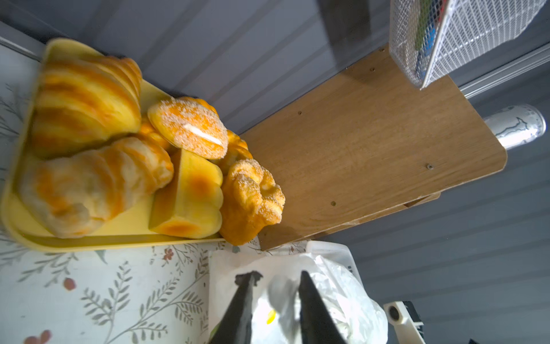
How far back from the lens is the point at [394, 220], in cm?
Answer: 60.3 cm
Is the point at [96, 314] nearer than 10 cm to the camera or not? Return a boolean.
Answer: False
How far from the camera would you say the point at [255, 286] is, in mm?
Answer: 97 mm
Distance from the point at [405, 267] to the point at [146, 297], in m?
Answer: 0.652 m
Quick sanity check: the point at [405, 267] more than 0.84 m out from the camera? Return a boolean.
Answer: False
